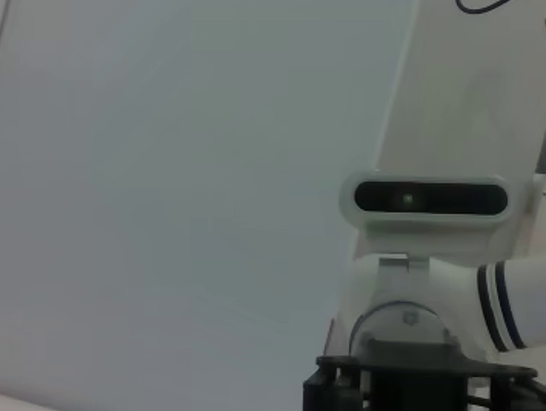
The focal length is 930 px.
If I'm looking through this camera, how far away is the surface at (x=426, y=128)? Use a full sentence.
From the lens, the surface at (x=426, y=128) is about 1898 millimeters away.
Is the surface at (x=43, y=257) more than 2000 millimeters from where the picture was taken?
No
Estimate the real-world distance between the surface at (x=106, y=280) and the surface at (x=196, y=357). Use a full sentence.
The surface at (x=196, y=357) lies at a distance from the surface at (x=106, y=280) of about 115 millimeters.
